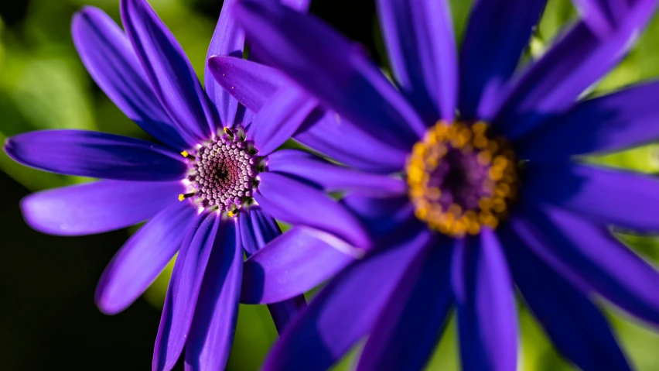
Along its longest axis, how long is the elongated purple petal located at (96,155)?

Approximately 1.8 cm

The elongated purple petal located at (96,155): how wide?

Approximately 0.4 cm

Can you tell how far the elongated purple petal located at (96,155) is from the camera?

Approximately 7.8 cm

